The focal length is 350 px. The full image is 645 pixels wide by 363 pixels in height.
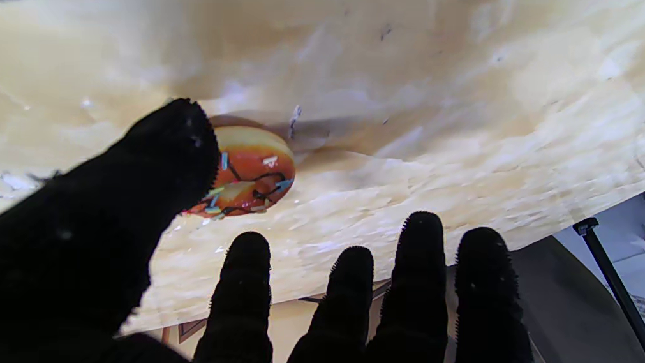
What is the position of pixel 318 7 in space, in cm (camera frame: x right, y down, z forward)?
(-0.1, -4.4, 9.0)

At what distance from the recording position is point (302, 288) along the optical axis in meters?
0.447

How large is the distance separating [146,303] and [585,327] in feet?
2.323

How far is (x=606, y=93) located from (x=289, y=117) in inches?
5.87

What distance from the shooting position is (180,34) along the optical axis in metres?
0.086

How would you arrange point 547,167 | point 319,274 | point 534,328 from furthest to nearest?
point 534,328 > point 319,274 > point 547,167

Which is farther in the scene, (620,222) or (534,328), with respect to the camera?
(620,222)

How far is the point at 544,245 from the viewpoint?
70.3 cm

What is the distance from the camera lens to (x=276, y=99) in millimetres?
115

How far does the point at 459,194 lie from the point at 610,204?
0.962 feet

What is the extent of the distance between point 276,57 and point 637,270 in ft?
5.711

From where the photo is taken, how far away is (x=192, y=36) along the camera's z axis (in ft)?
0.286

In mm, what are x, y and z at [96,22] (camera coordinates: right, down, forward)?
(-51, -36, 77)

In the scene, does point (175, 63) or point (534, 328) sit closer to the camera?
point (175, 63)

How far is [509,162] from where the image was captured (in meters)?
0.220

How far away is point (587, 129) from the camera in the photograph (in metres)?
0.201

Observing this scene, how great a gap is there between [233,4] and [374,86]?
0.183ft

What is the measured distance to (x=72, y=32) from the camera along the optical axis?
78mm

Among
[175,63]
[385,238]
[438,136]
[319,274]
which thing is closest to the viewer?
[175,63]

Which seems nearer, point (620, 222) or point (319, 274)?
point (319, 274)

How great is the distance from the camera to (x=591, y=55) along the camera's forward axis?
0.138 m

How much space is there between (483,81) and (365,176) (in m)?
0.071

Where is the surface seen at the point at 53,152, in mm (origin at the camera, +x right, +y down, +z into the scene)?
(-89, -10, 109)
